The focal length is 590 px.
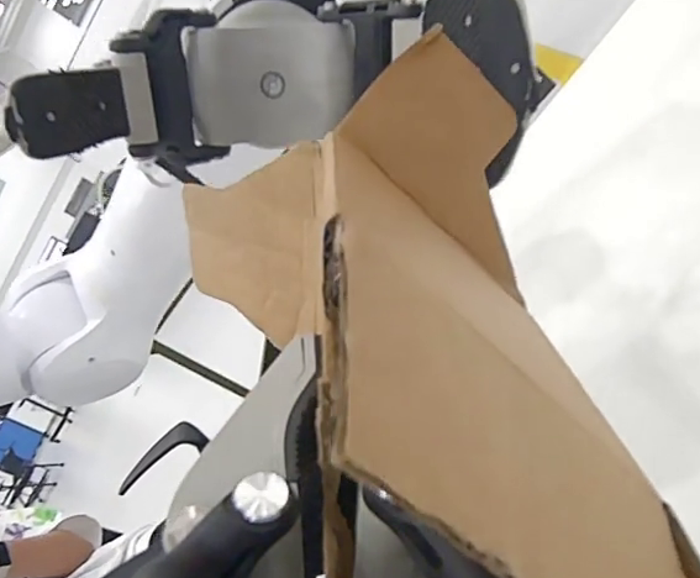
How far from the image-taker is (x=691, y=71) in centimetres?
41.8

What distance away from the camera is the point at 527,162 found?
0.55m

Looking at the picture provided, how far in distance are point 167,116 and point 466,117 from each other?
4.41 inches

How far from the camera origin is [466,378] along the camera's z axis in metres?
0.09

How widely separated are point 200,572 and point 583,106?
532 mm

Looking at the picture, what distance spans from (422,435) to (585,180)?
0.44 m

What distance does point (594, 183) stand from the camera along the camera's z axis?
1.485 ft

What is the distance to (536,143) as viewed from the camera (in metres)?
0.55

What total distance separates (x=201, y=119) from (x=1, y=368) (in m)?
0.37

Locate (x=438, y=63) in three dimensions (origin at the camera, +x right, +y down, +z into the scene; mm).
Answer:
(18, -48, 127)

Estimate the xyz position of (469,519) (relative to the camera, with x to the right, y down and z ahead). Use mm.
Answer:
(14, 27, 68)

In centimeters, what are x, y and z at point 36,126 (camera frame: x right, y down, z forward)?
(-8.1, -4.2, 15.1)

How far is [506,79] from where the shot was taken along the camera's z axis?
15.9 cm

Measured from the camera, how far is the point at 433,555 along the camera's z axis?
0.07 metres

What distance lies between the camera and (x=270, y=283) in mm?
148

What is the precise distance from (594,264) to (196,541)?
0.39 metres

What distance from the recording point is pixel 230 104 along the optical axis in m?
0.21
